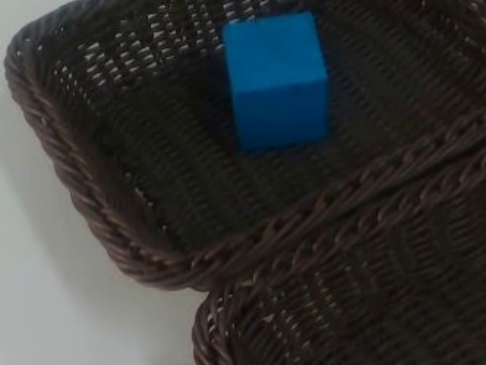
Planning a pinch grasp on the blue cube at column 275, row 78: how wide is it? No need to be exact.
roughly 5 cm

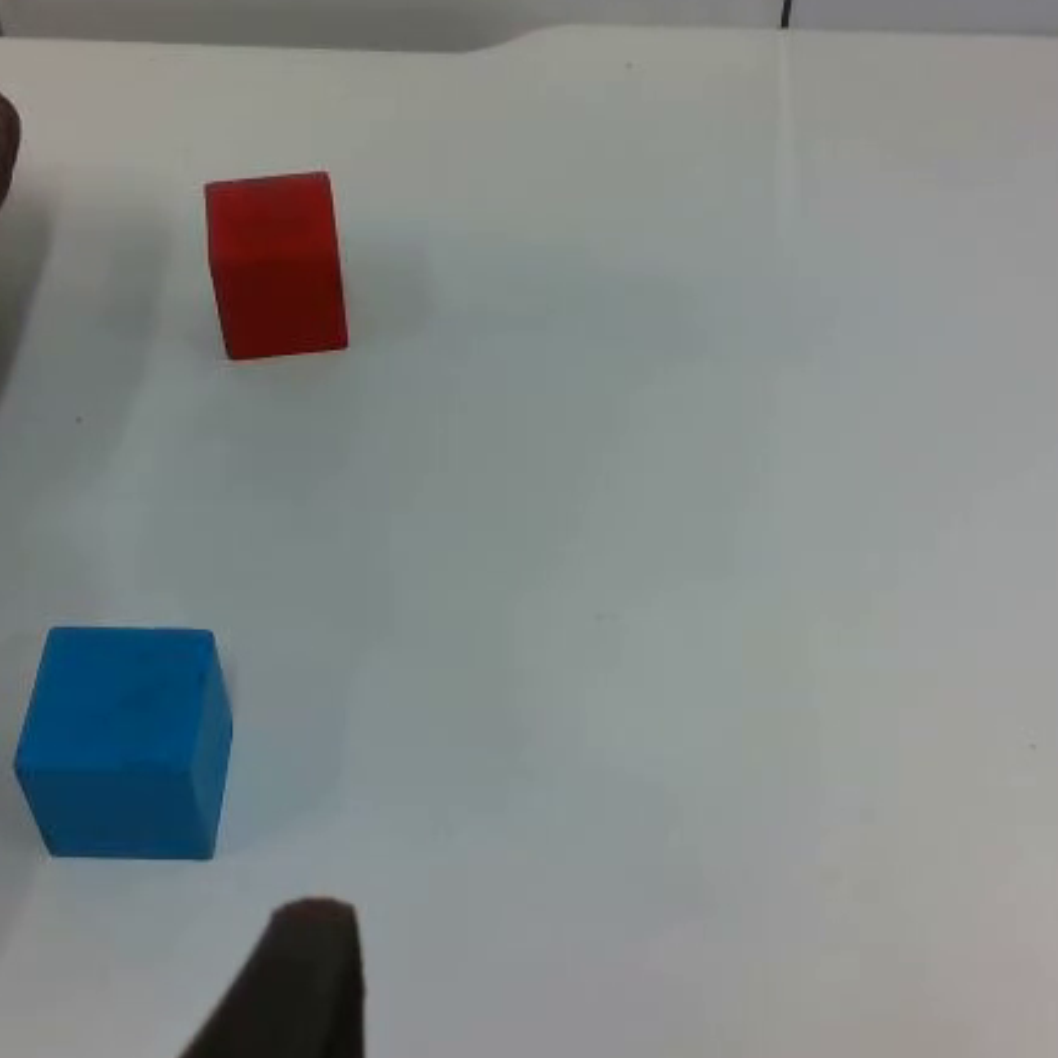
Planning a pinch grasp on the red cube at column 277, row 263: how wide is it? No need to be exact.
roughly 5 cm

